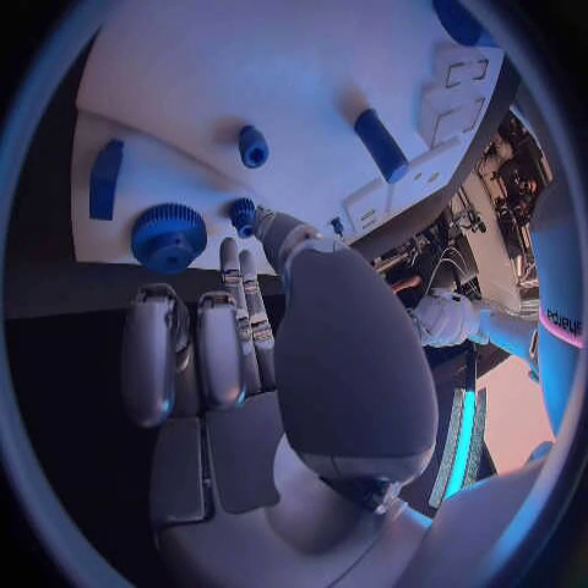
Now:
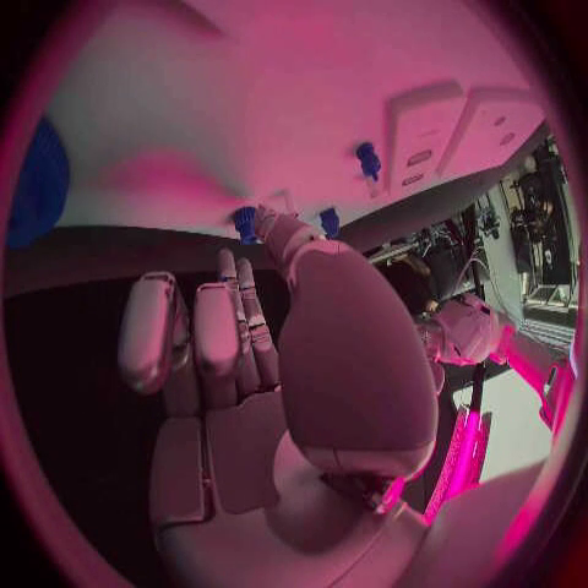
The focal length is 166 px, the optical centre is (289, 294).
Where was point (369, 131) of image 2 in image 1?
[335, 213]
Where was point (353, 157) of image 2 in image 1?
[329, 224]
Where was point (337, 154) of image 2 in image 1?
[320, 226]
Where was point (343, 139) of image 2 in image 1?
[322, 220]
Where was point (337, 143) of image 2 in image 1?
[319, 222]
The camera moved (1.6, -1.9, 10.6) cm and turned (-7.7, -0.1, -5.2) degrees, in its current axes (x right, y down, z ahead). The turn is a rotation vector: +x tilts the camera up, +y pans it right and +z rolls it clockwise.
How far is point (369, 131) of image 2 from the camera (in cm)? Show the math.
Match in image 1: (335, 213)
Lens distortion: too large to triangulate
Estimated depth ≈ 8.0 cm
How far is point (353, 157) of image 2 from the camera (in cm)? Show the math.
Match in image 1: (329, 224)
Lens distortion: too large to triangulate
Estimated depth ≈ 10.3 cm
